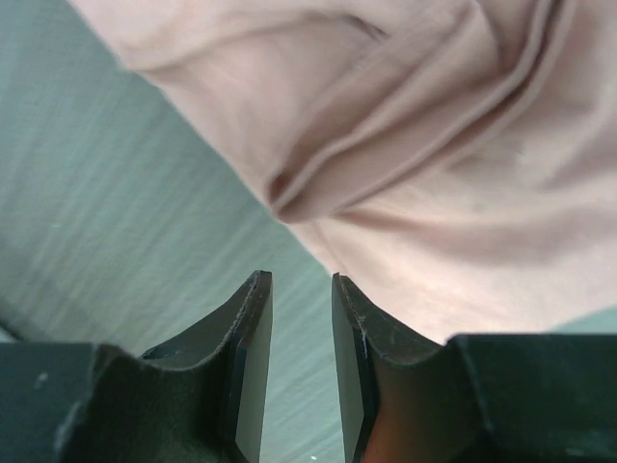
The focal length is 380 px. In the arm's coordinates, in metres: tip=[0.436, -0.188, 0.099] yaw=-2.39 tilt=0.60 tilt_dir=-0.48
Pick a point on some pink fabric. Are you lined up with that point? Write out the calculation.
Pink fabric: at (429, 140)
Spot straight below the gripper: (328, 229)
Gap right in the picture ≈ 0.047 m
Gap up in the picture ≈ 0.052 m
Picture right, in the arm's axes = (cos(yaw), sin(yaw)) = (cos(-2.39), sin(-2.39)) = (-0.731, -0.683)
Picture up, in the arm's axes = (-sin(yaw), cos(yaw)) = (0.683, -0.731)
Move = gap right × picture right + gap up × picture up = 0.047 × (-0.731, -0.683) + 0.052 × (0.683, -0.731) = (0.001, -0.070) m
Target = tip + move = (0.436, -0.188) + (0.001, -0.070) = (0.437, -0.258) m
Length of the move = √(0.001² + (-0.070)²) = 0.070 m
Lined up (within 0.02 m)? 0.070 ≥ 0.02, so no
